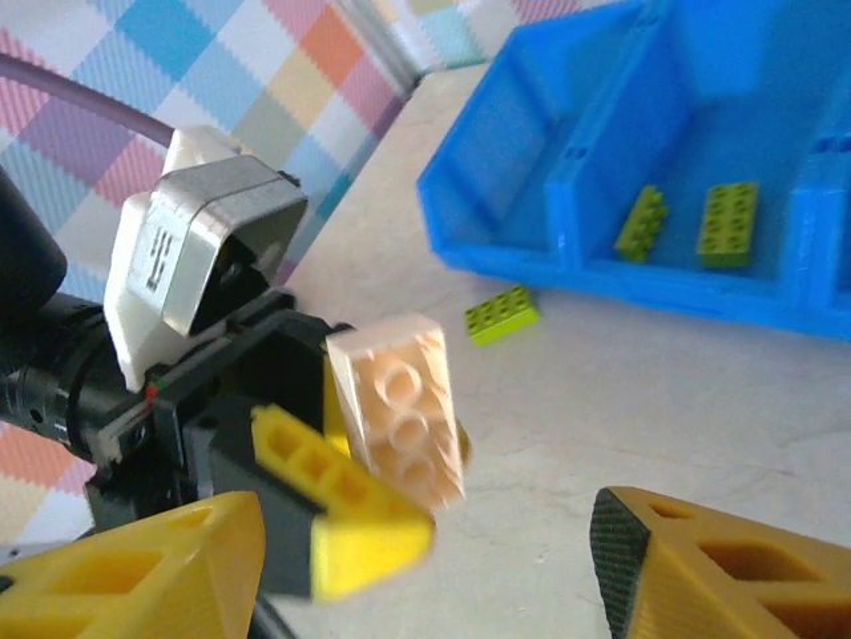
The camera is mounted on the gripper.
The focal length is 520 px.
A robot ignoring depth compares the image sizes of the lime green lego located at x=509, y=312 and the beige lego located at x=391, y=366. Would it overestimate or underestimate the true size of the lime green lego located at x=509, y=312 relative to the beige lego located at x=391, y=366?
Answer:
Underestimate.
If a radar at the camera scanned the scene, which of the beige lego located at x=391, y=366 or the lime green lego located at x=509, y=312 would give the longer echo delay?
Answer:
The lime green lego.
